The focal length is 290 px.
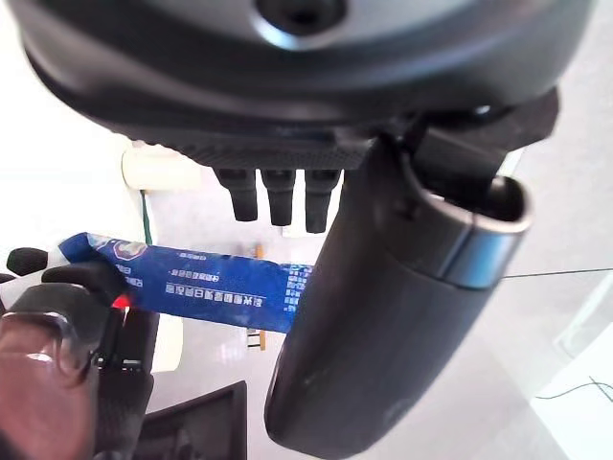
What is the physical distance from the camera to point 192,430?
620 mm

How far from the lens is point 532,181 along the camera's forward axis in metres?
0.757

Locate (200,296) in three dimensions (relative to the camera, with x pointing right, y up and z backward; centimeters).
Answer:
(-5.4, -2.8, -14.6)

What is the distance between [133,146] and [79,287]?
0.531 metres

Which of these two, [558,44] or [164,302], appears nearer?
[558,44]

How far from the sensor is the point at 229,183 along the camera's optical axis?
123 millimetres

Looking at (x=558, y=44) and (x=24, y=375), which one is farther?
(x=24, y=375)

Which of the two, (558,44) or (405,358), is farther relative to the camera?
(405,358)

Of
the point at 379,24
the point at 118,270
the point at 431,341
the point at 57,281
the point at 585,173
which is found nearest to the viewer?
the point at 379,24

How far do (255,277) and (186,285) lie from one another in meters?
0.035

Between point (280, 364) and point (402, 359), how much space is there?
0.042 m

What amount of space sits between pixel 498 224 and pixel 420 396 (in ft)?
0.159

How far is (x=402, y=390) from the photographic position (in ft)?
0.232

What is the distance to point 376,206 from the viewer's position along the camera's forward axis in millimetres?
55

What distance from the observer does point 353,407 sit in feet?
0.251

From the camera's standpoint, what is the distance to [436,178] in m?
0.052

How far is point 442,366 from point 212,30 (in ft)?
0.256

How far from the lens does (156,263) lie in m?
0.148

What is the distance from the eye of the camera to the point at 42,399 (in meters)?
0.095

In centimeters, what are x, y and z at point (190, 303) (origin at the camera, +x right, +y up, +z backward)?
(-5.9, -3.1, -14.7)

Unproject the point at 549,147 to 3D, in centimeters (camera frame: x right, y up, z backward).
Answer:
(59.3, 23.3, -71.7)

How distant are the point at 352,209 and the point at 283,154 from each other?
0.086 feet

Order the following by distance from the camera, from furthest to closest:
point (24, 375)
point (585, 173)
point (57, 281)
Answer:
point (585, 173), point (57, 281), point (24, 375)
